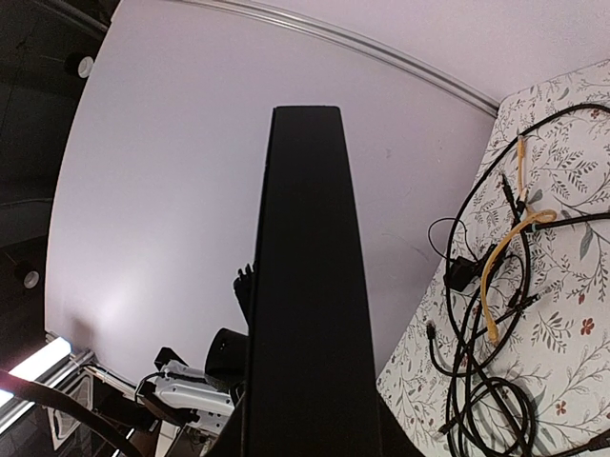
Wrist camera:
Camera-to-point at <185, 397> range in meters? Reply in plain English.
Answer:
0.37 m or so.
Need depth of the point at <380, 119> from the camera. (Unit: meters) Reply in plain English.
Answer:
Looks like 0.63 m.
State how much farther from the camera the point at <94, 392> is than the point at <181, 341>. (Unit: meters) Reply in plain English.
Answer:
Something like 2.54 m.
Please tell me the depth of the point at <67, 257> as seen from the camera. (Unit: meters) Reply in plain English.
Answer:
The camera is 0.71 m from the point at <67, 257>.
